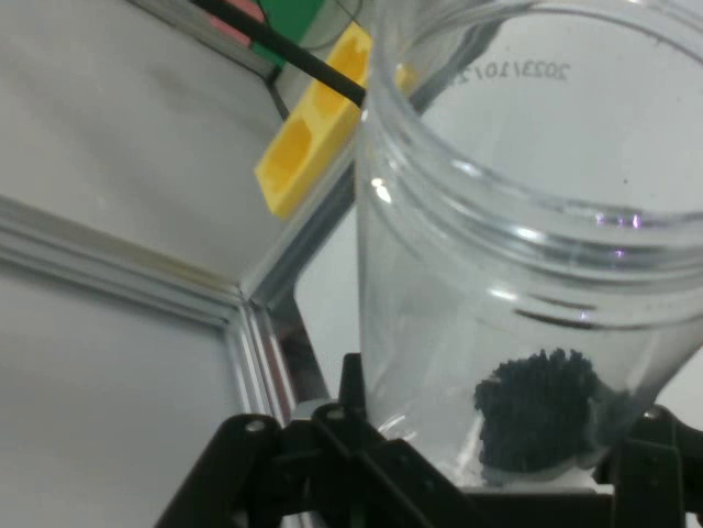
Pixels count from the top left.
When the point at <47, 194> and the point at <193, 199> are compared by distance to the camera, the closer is the point at <47, 194>.
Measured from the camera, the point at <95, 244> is 37in away.
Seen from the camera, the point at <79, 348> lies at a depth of 33in.
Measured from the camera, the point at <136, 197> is 48in away.
